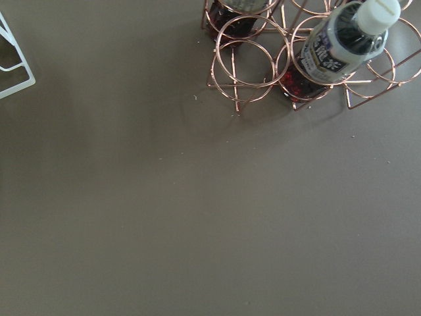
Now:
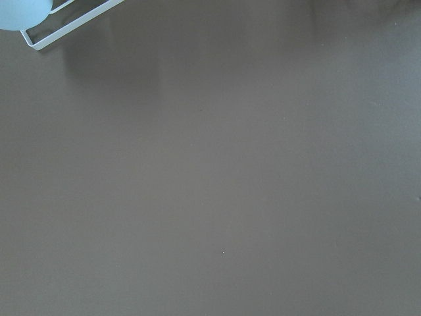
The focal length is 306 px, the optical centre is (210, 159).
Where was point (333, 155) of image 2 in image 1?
[167, 262]
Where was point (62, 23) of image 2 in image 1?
out of view
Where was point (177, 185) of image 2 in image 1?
[10, 294]
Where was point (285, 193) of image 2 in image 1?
[118, 301]
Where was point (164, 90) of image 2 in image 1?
[4, 198]
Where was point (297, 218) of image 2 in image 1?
out of view
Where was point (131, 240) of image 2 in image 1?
out of view
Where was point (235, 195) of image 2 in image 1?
[68, 304]
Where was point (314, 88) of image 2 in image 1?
[151, 199]
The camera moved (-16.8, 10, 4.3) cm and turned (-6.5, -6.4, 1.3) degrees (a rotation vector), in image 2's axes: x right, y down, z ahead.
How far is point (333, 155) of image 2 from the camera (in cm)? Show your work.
In image 1: (167, 262)
Lens distortion: small
Corrected for the turn = (167, 262) rotated by (6.5, 6.4, -1.3) degrees = (204, 224)
Parallax in x = 204 - 333 = -129 px
Pixels from centre = 204 - 210 = -6 px
Depth = (focal length * move right - pixels from centre * move ahead) / parallax = (306 * (-16.8) - (-6) * 4.3) / (-129) = (-5140.8 - (-25.8)) / (-129) = -5115 / (-129) = 39.7 cm
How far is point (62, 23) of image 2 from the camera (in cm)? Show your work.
In image 1: out of view, so can't triangulate
Estimated depth: about 39.5 cm
